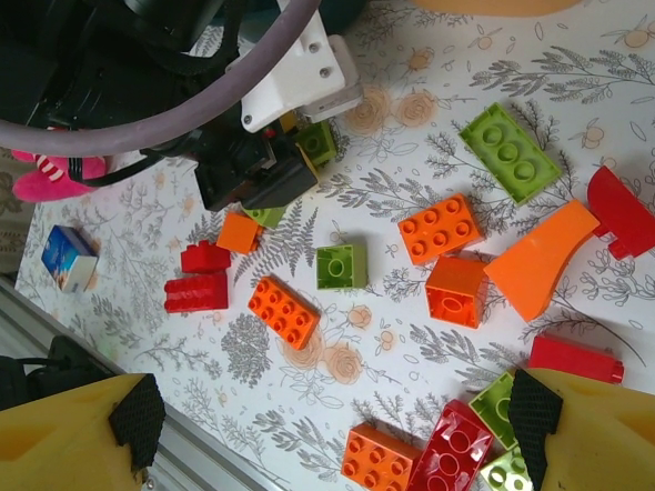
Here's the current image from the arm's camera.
If a plate must go to the right of both the green brick at (495, 138) and the red lego at (623, 216) in the image, which one must it go beside, the green brick at (495, 138) or the red lego at (623, 216)? Answer: The red lego
If the arm adds an item to the left end of the row formed by the green brick at (495, 138) and the red lego at (623, 216), which one does it go next to, the red lego at (623, 216) or the green brick at (495, 138)? Answer: The green brick
Want the orange lego at (526, 271) farther from the image centre? Push it from which side, right or left? Answer: Left
